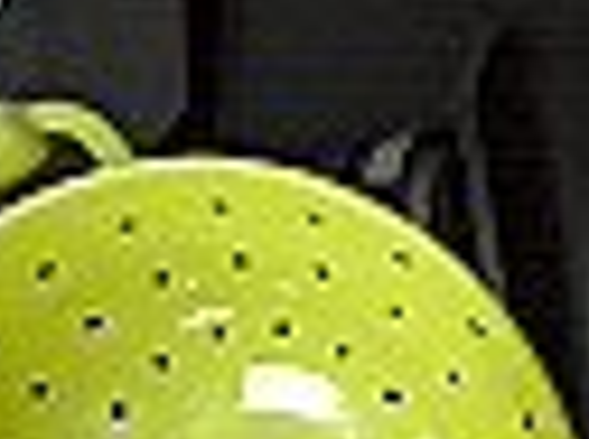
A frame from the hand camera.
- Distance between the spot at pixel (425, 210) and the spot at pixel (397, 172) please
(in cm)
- 2.0 centimeters
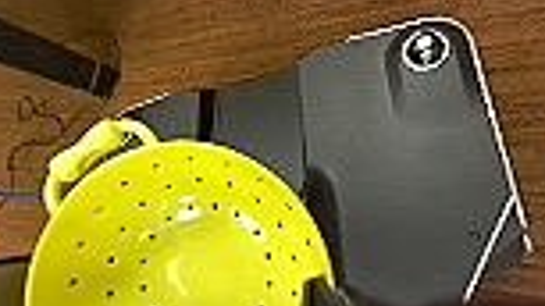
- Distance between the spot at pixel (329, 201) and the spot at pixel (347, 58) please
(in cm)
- 20.5 centimeters
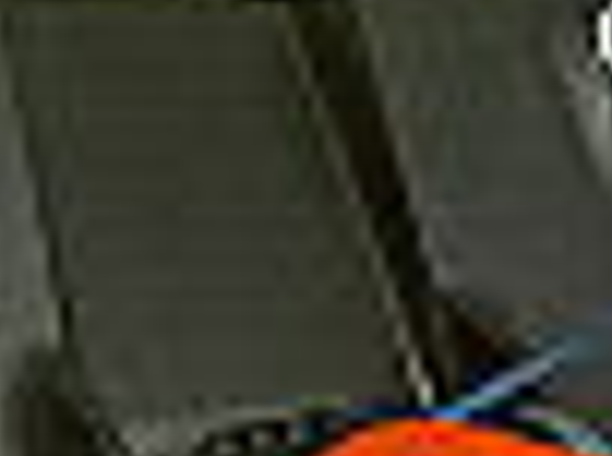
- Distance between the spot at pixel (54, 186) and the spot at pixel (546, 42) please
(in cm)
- 29.1 centimeters
